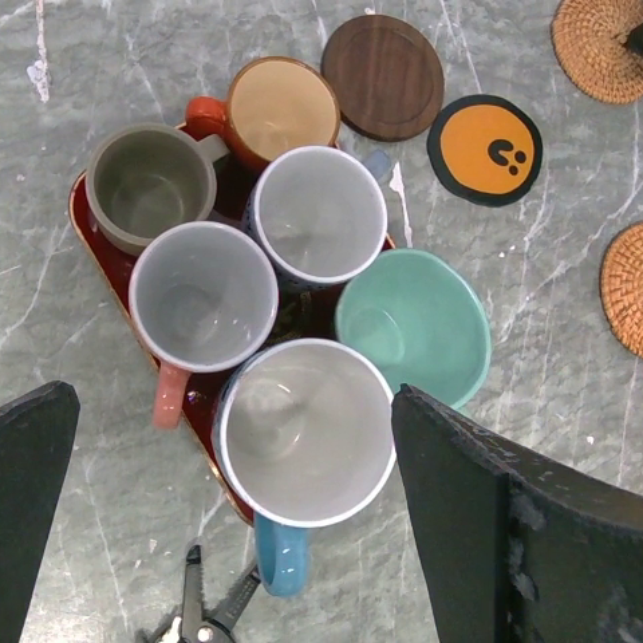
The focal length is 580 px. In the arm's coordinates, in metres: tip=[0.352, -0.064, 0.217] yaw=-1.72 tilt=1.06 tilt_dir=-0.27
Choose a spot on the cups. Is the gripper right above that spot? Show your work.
Cups: pixel (202, 296)
Spot straight below the gripper: (179, 403)
Offset right in the picture ≈ 0.016 m
Offset up in the picture ≈ 0.063 m
Picture right, in the arm's axes = (cos(yaw), sin(yaw)) = (cos(-1.72), sin(-1.72)) = (-0.149, -0.989)
Picture up, in the arm's axes = (-sin(yaw), cos(yaw)) = (0.989, -0.149)
Move = offset right · picture right + offset up · picture up = 0.016 · (-0.149, -0.989) + 0.063 · (0.989, -0.149) = (0.060, -0.025) m
Goal = tip + move = (0.352, -0.064) + (0.060, -0.025) = (0.412, -0.089) m
Distance to move = √(0.060² + (-0.025)²) = 0.065 m
Lined up (within 0.02 m)? 0.065 ≥ 0.02, so no
